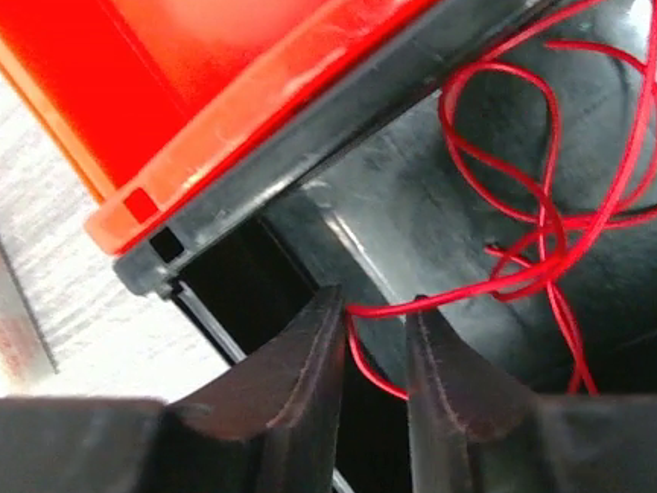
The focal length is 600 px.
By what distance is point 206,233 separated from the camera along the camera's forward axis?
122 millimetres

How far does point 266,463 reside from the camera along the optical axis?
5.6 centimetres

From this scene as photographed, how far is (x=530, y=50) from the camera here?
6.15 inches

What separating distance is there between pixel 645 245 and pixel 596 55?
0.06 meters

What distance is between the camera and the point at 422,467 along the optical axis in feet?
0.30

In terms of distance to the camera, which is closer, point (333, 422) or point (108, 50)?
point (333, 422)

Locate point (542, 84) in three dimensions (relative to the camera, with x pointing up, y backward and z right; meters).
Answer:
(0.044, -0.156, 0.058)

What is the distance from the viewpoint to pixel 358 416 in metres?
0.20

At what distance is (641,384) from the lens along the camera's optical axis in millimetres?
162

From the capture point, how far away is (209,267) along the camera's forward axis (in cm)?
18.2

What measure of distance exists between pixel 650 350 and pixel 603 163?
5.8cm

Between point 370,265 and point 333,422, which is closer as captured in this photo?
point 333,422

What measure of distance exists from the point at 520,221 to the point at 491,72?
0.148 feet

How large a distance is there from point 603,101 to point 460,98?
39 mm

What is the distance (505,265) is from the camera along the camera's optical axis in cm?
18.2

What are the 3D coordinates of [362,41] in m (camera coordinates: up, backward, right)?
(0.033, -0.096, 0.006)

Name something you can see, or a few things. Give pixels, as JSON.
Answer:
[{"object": "single red wire", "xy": [548, 233]}]

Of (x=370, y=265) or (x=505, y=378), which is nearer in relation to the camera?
(x=505, y=378)
